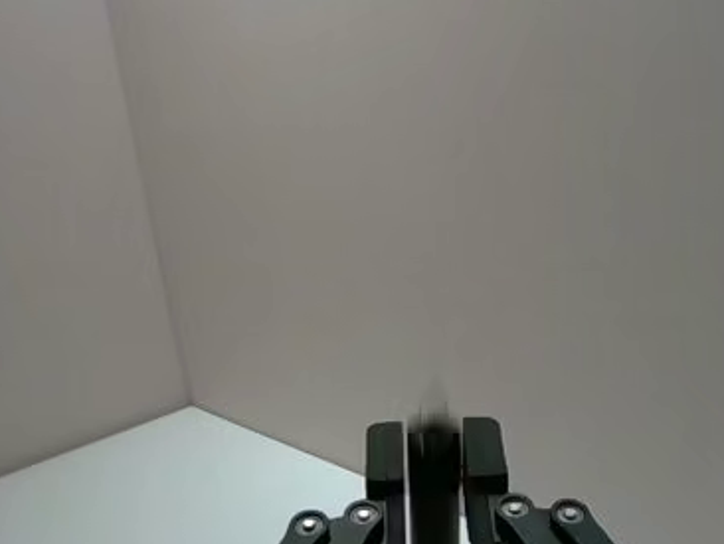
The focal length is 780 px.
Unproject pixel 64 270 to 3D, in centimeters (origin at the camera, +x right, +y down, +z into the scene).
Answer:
(-31.8, -0.4, 85.7)

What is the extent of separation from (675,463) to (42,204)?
26.38 inches

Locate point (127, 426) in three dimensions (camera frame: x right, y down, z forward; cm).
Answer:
(-26.4, 17.3, 91.4)

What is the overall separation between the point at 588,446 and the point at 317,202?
291mm

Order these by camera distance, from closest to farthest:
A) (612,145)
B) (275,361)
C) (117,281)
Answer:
(612,145) < (275,361) < (117,281)

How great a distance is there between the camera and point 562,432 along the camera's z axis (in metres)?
0.517

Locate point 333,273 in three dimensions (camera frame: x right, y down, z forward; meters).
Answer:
(-0.023, 0.001, 0.663)

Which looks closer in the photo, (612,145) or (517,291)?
(612,145)

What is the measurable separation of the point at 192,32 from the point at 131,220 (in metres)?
0.256

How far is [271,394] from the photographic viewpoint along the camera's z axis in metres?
0.795

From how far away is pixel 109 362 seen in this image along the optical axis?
35.34 inches

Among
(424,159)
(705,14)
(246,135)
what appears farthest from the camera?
(246,135)

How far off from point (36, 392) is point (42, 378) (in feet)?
0.050

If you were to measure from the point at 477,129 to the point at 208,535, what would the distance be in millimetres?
398

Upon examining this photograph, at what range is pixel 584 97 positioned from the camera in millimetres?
433

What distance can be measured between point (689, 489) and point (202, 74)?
544 millimetres

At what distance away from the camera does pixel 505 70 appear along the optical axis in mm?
469

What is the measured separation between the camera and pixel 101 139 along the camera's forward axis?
866mm

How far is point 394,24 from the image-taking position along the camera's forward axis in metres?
0.530

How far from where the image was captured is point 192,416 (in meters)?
0.902

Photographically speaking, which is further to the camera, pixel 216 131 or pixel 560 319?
pixel 216 131

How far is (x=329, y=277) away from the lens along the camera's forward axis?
670 millimetres
